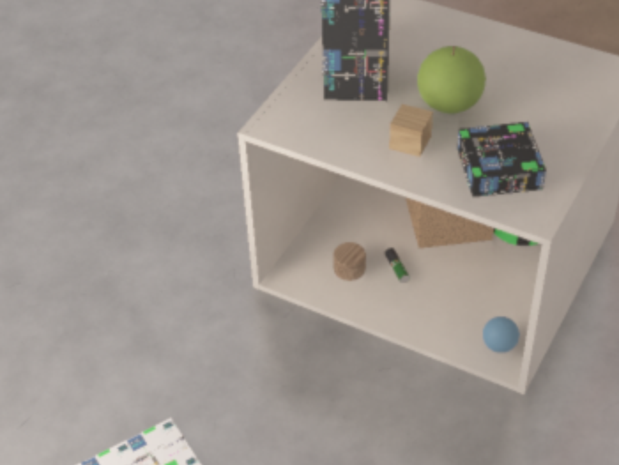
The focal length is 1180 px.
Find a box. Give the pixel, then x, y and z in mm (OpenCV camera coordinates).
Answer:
(501, 160), at (195, -74, 1202)

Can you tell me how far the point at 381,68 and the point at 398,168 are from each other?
4.75 inches

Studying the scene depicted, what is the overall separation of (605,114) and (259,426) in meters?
0.517

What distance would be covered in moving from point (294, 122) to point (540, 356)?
391mm

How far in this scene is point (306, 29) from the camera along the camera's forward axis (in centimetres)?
184.0

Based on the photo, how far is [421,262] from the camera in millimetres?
1481

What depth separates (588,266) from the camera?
1.458 m

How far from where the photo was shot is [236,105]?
1718 mm

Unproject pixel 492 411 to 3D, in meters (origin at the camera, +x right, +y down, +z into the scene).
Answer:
(0.208, 0.202, 1.330)

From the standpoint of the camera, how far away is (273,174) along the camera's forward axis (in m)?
1.389

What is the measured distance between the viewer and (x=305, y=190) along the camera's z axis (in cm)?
149.5

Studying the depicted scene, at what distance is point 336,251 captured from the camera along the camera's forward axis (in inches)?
57.41

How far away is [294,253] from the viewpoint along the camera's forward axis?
149.8cm

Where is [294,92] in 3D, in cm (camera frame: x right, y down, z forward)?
(-1.7, -15.7, 133.3)

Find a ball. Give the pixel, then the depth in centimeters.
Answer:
(501,335), 134.8 centimeters
